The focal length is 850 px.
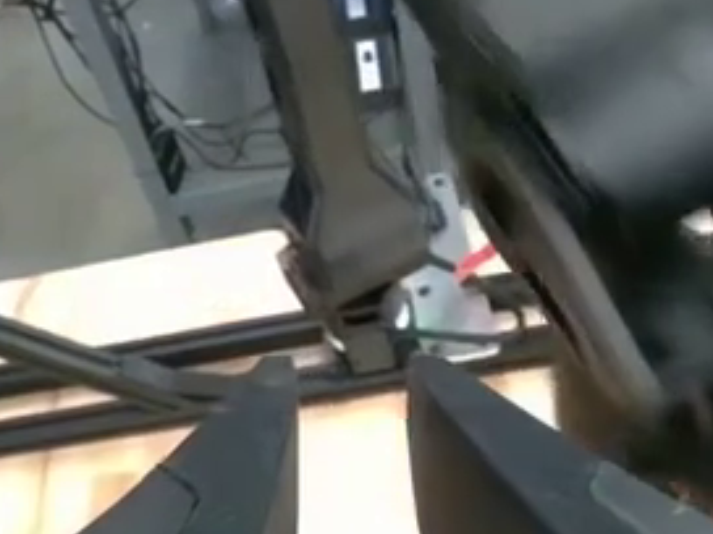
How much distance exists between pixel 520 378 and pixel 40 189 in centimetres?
194.1

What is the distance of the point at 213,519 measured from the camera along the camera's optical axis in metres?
0.065

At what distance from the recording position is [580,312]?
0.637 feet

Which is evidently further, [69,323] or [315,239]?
[69,323]

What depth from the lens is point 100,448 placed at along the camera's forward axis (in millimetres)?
595

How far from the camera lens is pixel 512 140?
0.194 meters

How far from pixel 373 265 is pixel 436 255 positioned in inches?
4.70

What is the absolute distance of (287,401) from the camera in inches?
3.59

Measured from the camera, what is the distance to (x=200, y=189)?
1.783m

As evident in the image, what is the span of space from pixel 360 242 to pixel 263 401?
41.1cm

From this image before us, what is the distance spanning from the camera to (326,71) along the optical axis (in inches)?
16.83

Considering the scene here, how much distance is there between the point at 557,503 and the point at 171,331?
2.016 feet

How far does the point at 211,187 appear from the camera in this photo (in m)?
1.789

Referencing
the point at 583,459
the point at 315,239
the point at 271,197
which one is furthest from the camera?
the point at 271,197

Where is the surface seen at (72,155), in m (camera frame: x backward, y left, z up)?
(-2.325, 0.797, 0.312)

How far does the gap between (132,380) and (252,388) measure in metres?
0.490

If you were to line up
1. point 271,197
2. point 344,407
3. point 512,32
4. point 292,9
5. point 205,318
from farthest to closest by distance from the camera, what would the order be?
point 271,197, point 205,318, point 344,407, point 292,9, point 512,32

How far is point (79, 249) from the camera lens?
2029mm

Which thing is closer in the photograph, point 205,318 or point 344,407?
point 344,407

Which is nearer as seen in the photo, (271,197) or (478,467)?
(478,467)

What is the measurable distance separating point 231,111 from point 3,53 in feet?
4.054

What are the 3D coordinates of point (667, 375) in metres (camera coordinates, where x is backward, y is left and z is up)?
(-0.190, -0.067, -0.023)

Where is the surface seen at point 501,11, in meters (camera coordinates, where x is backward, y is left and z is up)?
(-0.202, -0.034, 0.060)
